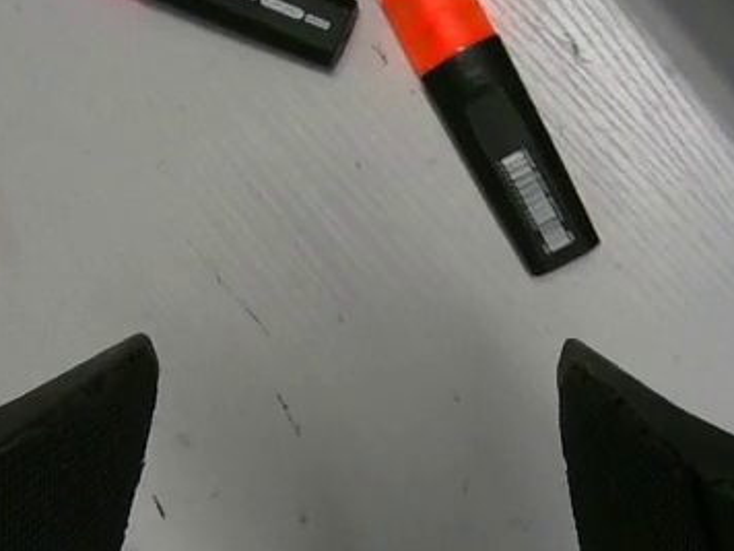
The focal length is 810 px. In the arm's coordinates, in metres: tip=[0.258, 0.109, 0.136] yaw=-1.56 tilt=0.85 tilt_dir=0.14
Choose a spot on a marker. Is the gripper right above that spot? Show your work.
Marker: pixel (450, 38)
Going straight down, the gripper lands at: (425, 301)
Error right in the picture: about 0.009 m
Error up in the picture: about 0.082 m
Picture right, in the arm's axes = (cos(yaw), sin(yaw)) = (cos(-1.56), sin(-1.56)) = (0.011, -1.000)
Picture up, in the arm's axes = (-sin(yaw), cos(yaw)) = (1.000, 0.011)
Move = error right * picture right + error up * picture up = 0.009 * (0.011, -1.000) + 0.082 * (1.000, 0.011) = (0.082, -0.008) m
New position = tip + move = (0.258, 0.109) + (0.082, -0.008) = (0.340, 0.101) m
Length of the move = sqrt(0.082^2 + (-0.008)^2) = 0.082 m
Lined up (within 0.02 m)? 0.082 >= 0.02, so no
